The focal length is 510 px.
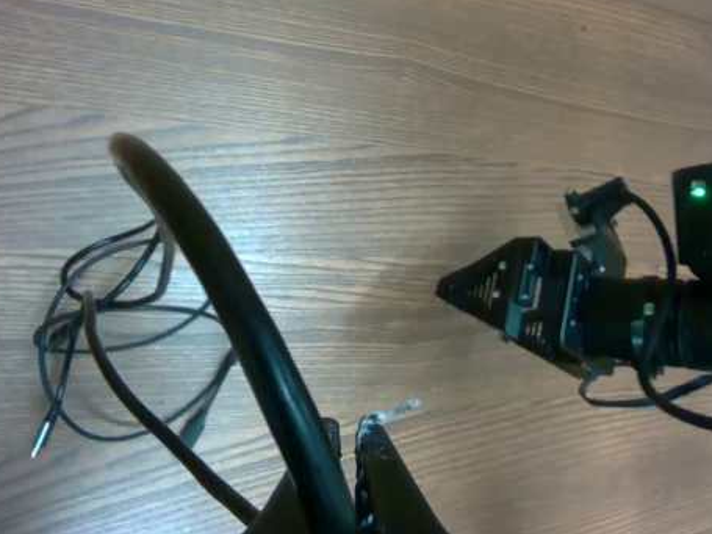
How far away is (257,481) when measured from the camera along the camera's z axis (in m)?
0.47

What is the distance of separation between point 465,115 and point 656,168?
1.062ft

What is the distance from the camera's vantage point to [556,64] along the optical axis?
64.9 centimetres

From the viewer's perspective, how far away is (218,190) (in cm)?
47.5

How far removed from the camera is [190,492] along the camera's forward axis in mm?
450

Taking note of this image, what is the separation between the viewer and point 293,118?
507mm

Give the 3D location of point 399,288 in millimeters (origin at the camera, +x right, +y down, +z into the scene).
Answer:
(46, 23, 543)

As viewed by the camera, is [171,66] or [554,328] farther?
[171,66]

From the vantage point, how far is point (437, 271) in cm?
56.2

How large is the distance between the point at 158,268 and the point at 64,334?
91 millimetres

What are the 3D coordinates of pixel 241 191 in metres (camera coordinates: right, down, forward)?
(-0.109, -0.071, 0.483)

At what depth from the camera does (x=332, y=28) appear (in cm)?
53.0

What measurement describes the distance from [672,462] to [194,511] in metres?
0.63

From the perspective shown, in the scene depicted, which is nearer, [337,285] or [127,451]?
[127,451]

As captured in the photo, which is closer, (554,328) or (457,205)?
(554,328)

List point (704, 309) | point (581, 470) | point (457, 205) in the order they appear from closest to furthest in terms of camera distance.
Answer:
point (704, 309) → point (457, 205) → point (581, 470)

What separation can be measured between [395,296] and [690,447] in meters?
0.51

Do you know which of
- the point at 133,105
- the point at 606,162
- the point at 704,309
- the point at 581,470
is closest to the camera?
the point at 704,309

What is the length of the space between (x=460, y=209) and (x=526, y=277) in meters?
0.26

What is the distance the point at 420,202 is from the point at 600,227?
0.727 ft

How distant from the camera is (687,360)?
303 mm

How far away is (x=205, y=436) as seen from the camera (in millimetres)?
458

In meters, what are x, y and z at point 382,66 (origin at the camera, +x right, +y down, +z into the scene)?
(0.029, -0.217, 0.551)
